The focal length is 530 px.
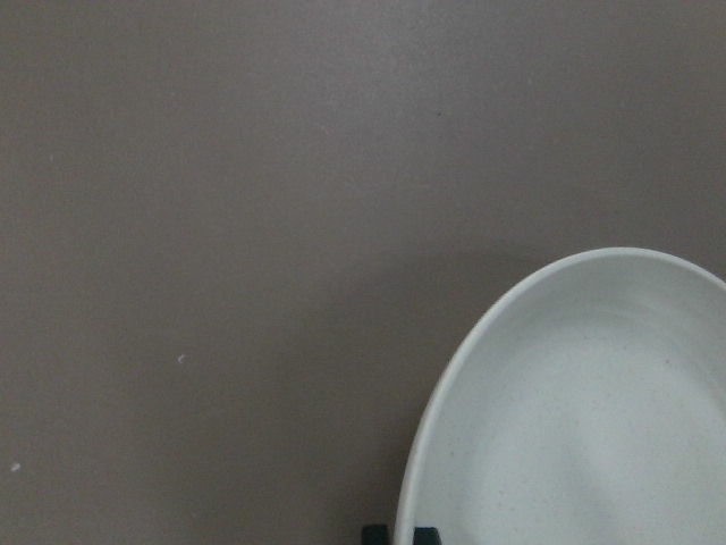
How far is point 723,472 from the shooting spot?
0.20 meters

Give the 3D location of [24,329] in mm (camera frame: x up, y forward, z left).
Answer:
(-16, 159, 102)

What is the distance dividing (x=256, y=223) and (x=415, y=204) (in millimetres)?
61

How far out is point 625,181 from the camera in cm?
23.4

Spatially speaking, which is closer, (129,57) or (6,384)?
(6,384)

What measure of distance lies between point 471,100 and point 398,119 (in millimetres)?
35

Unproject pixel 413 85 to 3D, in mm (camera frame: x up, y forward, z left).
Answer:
(77, 215, -20)

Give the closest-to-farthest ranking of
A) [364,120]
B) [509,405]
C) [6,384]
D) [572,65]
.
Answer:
[6,384], [509,405], [364,120], [572,65]

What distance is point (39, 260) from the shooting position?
16.4 cm

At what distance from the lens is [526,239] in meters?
0.21

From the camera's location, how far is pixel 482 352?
0.18m

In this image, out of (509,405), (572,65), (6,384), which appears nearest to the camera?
(6,384)

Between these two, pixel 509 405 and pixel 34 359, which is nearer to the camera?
pixel 34 359

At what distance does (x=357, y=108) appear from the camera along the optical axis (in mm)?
205

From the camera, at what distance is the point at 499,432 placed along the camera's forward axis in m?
0.18

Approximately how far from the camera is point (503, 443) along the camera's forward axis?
179 mm

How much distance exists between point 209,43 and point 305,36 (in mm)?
37

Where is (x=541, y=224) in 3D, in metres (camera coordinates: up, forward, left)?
(0.021, 0.217, -0.073)

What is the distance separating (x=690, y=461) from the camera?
0.20 meters

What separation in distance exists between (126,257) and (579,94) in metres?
0.20

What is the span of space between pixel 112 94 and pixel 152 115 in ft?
0.05

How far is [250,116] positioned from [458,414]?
128mm

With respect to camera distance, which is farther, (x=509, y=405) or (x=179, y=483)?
(x=509, y=405)
